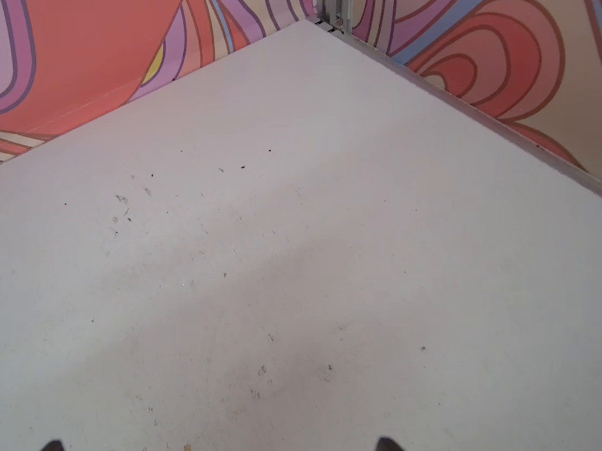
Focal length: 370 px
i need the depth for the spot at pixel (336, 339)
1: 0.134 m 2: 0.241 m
2: 0.241 m
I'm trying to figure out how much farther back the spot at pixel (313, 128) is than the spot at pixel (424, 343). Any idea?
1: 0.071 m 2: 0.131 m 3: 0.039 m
2: 0.131 m
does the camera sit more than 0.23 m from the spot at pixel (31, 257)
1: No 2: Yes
2: Yes
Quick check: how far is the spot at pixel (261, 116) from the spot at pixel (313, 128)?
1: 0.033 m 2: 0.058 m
2: 0.058 m
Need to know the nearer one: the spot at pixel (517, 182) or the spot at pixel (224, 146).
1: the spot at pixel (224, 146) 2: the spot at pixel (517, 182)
2: the spot at pixel (517, 182)
